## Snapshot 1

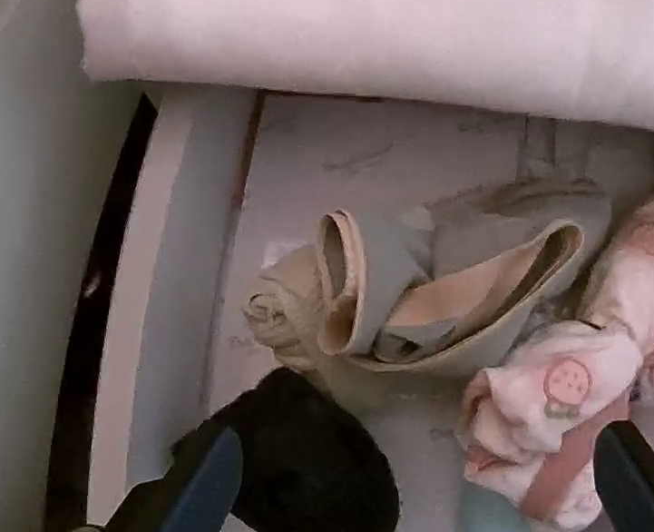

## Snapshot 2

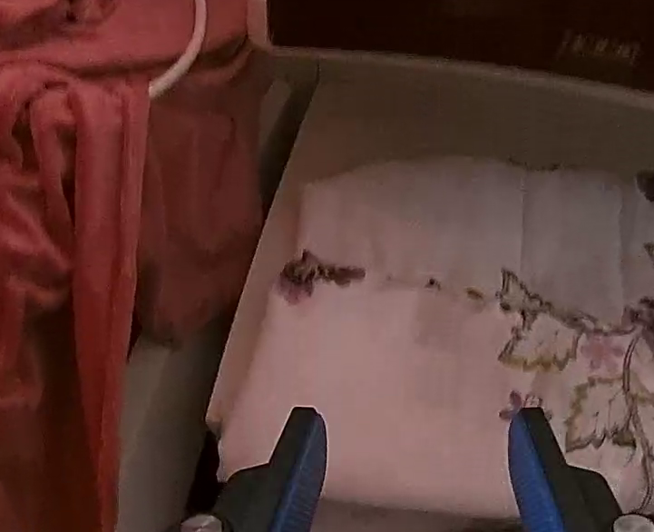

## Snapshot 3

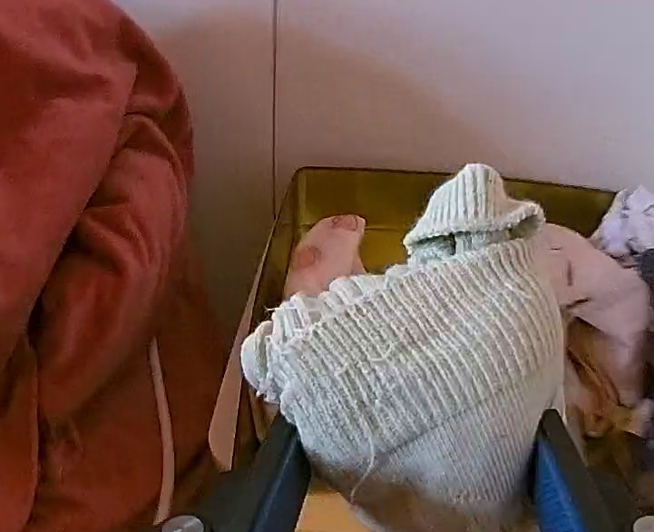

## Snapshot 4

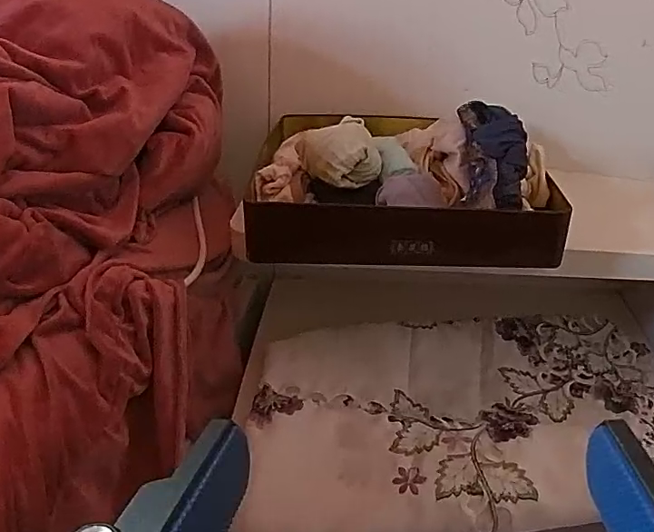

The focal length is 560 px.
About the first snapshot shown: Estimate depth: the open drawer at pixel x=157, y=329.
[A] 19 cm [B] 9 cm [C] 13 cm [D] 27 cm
A
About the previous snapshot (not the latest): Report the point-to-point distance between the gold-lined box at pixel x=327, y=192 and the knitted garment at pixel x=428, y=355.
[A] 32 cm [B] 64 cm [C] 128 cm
A
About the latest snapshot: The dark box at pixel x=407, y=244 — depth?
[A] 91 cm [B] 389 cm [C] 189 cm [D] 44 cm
D
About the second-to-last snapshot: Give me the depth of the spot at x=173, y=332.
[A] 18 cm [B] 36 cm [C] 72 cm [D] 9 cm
B
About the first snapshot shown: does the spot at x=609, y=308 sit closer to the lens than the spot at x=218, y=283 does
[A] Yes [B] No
A
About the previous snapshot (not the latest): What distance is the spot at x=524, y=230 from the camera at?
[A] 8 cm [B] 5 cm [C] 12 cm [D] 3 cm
C
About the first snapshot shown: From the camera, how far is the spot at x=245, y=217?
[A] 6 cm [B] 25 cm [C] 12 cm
B
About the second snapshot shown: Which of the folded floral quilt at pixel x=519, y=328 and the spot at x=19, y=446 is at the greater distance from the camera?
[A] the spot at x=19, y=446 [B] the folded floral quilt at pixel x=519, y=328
B
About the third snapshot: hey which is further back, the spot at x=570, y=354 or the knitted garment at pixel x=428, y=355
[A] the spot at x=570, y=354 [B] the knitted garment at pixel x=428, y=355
A
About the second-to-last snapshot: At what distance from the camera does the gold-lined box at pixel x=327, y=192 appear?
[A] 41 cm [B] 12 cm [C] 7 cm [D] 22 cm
A
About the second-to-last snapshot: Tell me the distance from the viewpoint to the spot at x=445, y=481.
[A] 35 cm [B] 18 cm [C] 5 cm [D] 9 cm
D
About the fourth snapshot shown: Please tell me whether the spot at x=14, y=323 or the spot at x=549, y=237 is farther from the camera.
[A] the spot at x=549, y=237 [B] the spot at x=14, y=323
A
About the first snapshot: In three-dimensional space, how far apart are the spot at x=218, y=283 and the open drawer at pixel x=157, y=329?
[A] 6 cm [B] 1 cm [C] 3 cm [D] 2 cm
A
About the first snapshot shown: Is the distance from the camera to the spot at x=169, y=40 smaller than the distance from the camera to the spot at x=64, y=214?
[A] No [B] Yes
B
